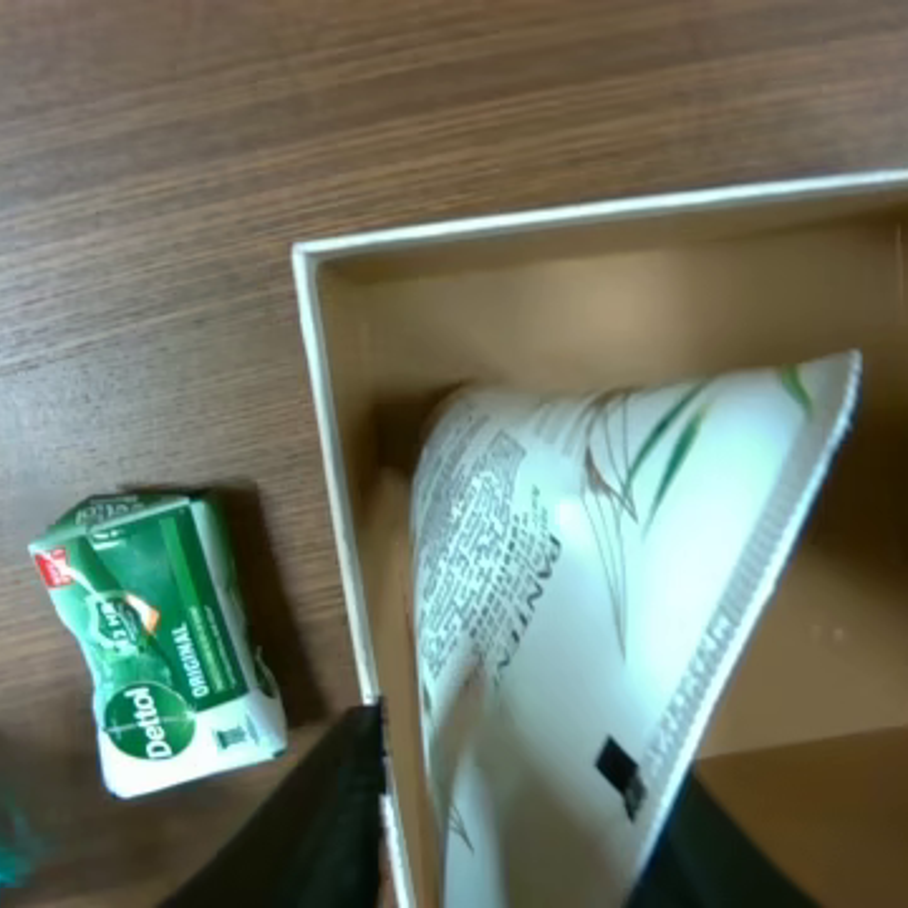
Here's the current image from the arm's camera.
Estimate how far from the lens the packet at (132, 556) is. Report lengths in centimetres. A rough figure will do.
The camera is 24 centimetres from the packet at (132, 556).

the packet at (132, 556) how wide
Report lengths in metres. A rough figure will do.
About 0.05 metres.

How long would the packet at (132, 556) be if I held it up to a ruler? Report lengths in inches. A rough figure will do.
4 inches.

